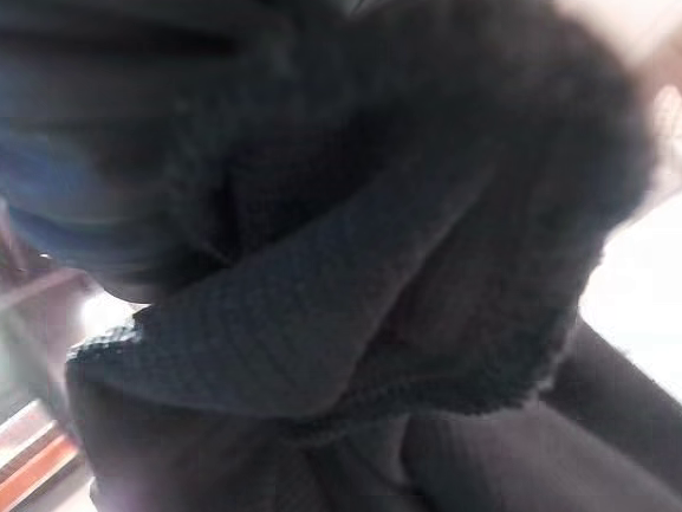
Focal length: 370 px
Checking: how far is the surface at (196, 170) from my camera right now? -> 2.8 inches
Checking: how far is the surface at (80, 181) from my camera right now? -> 2.7 inches
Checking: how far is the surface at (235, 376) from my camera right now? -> 2.6 inches
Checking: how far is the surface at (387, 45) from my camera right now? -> 2.8 inches
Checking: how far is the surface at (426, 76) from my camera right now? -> 2.8 inches
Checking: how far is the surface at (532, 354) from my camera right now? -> 2.8 inches
